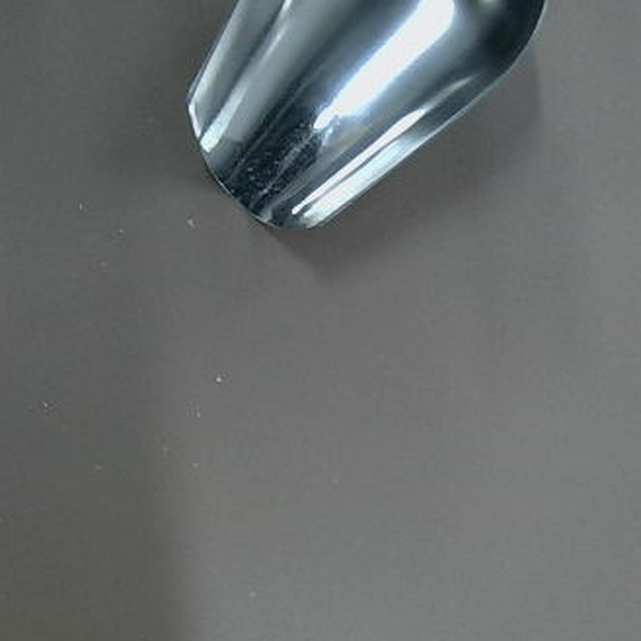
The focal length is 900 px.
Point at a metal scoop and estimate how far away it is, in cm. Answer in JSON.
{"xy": [339, 67], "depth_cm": 32.8}
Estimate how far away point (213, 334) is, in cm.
35.7
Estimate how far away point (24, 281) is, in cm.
35.7
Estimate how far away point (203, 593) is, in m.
0.362
